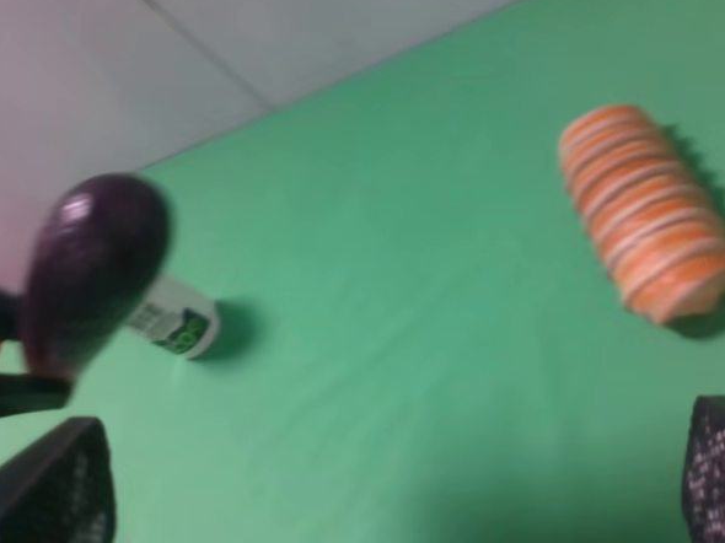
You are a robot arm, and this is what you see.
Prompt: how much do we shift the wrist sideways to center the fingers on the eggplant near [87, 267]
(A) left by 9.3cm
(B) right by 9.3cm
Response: A

